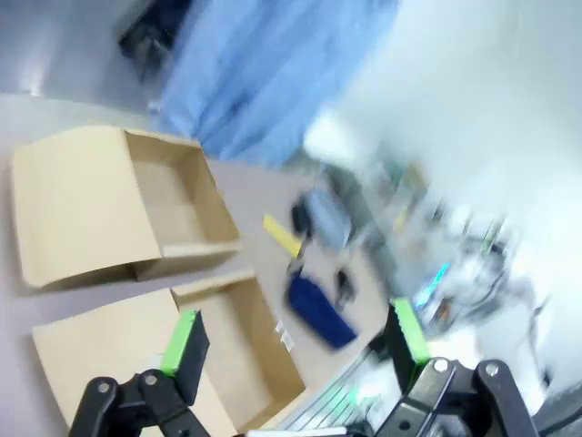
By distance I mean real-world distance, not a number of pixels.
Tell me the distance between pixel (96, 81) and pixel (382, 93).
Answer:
2840 millimetres.
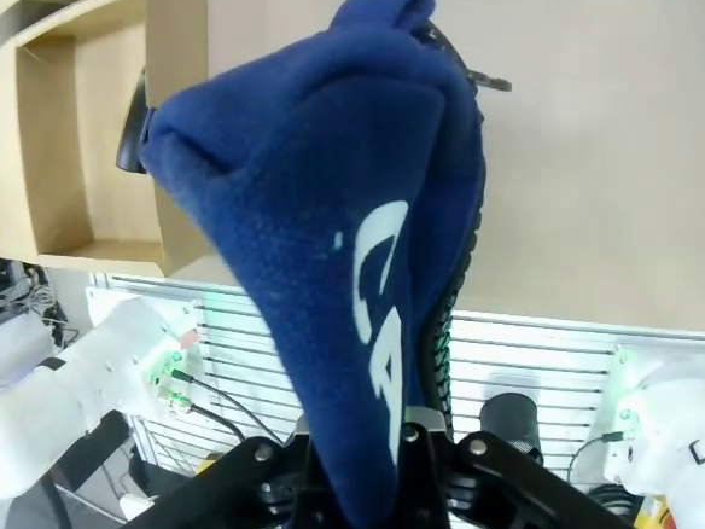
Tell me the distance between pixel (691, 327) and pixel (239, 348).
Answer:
566 millimetres.
